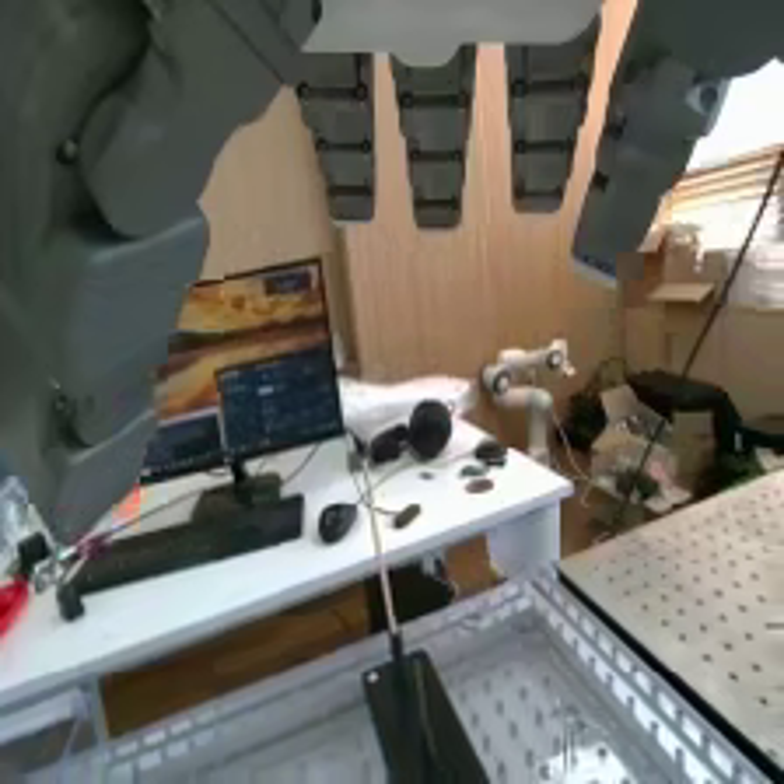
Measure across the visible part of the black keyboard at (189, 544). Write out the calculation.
Physical size: about 43.0 cm
Opposite edges: (80, 573), (303, 515)
Size in the image = sqrt((303 - 80)^2 + (573 - 515)^2) = 230 px
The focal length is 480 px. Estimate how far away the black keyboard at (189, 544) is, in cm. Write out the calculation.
Depth = focal length * physical size / size in the image = 480 * 43.0 / 230 = 89.7 cm
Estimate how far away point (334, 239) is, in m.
2.81
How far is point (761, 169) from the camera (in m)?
2.48
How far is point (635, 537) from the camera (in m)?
0.62
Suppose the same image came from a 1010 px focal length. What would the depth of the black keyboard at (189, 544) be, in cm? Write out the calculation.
Depth = focal length * physical size / size in the image = 1010 * 43.0 / 230 = 188.8 cm
